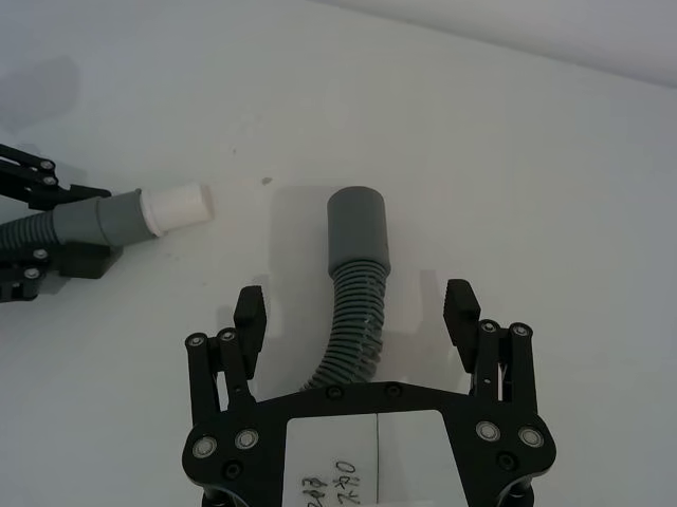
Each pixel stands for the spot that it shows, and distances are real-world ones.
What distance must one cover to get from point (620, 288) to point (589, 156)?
8.4 centimetres

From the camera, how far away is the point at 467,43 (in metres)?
0.28

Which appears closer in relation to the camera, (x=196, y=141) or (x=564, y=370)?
(x=564, y=370)

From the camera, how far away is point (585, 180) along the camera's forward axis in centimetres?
22.5

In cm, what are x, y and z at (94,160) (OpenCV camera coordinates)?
(-13.7, -5.2, 23.0)

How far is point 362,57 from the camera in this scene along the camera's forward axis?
271mm

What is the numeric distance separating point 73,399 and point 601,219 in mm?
261

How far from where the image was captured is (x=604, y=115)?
0.818 feet

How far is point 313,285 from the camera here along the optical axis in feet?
0.66

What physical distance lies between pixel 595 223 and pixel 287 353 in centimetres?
16.6

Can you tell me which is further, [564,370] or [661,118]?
[661,118]

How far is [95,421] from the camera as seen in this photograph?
6.70 inches

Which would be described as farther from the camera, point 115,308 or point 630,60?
point 630,60

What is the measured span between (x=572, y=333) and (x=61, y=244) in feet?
0.73

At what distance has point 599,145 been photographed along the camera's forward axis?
0.24 m

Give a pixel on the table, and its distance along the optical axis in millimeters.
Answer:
(529, 158), 235 millimeters

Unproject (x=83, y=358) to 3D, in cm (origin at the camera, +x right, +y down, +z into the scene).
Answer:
(-11.2, 4.6, 18.0)

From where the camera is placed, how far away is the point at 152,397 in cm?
17.5
